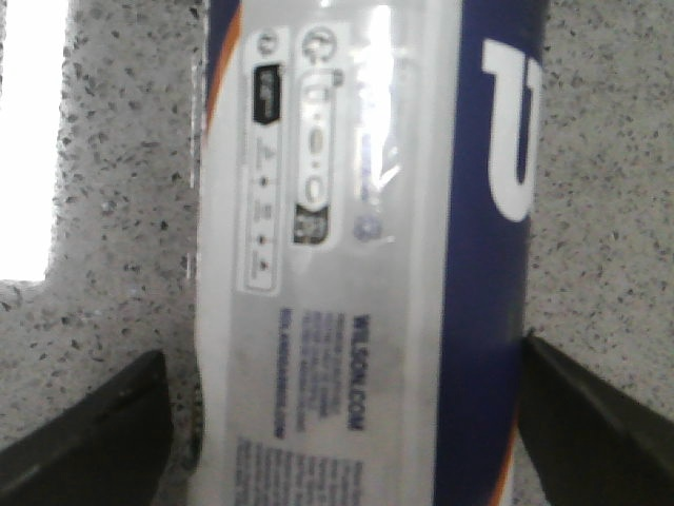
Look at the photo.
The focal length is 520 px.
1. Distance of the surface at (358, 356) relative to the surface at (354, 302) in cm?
0.8 cm.
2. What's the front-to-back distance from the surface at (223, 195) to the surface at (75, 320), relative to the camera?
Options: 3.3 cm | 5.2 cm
5.2 cm
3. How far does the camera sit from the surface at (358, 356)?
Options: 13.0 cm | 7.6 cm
7.6 cm
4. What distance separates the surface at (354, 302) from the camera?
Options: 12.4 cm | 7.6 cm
7.6 cm
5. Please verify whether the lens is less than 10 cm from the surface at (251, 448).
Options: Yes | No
Yes
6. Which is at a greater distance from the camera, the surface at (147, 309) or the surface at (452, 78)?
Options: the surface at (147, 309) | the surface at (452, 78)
the surface at (147, 309)
